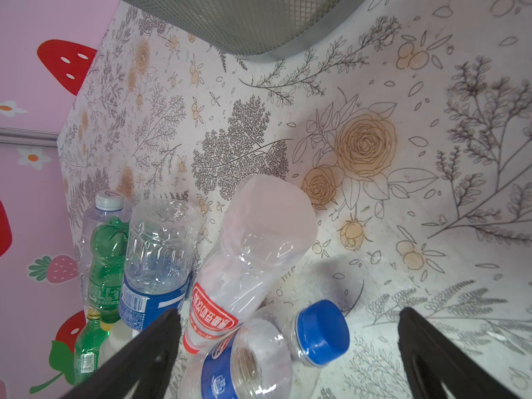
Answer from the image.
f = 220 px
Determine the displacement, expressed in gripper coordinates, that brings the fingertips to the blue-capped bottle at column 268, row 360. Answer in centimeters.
Go 1.4 centimeters to the left, 7.9 centimeters down and 2.9 centimeters forward.
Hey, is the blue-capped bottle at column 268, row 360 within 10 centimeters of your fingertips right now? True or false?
True
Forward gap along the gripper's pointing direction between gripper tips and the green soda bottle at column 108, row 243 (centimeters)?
The green soda bottle at column 108, row 243: 16.6 centimeters.
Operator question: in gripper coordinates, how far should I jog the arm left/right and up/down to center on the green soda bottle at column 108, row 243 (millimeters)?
The sideways and vertical offset from the gripper's axis to the green soda bottle at column 108, row 243 is 226 millimeters to the left and 90 millimeters down.
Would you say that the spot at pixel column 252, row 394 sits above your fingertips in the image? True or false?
False.
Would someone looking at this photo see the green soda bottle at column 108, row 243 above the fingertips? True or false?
True.
